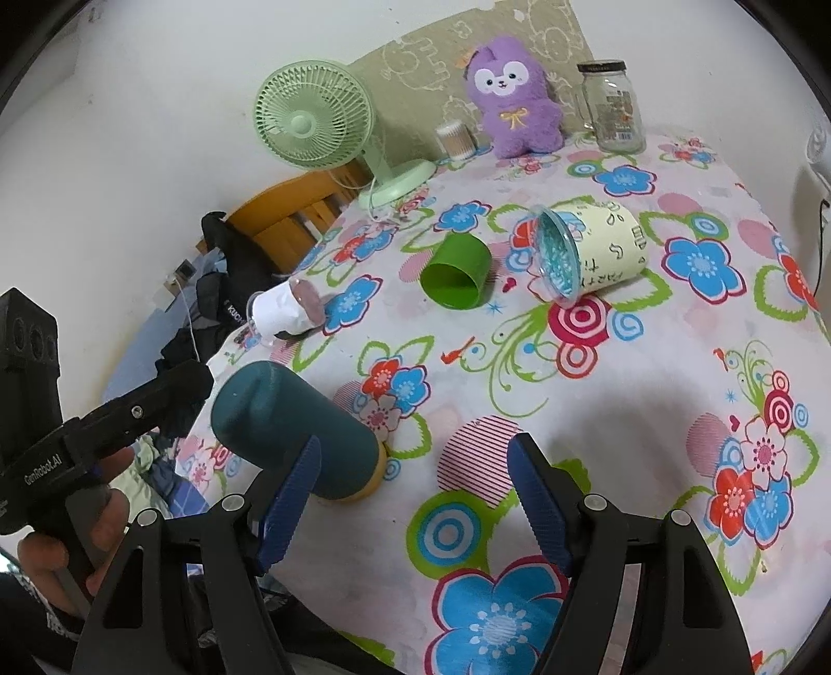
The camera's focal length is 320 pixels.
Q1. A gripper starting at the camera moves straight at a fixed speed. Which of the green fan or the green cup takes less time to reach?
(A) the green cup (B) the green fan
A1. A

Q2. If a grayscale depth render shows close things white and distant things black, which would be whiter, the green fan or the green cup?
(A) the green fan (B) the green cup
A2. B

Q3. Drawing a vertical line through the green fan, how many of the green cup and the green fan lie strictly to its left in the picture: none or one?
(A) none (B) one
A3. A

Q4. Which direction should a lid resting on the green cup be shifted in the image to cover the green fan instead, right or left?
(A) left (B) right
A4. A

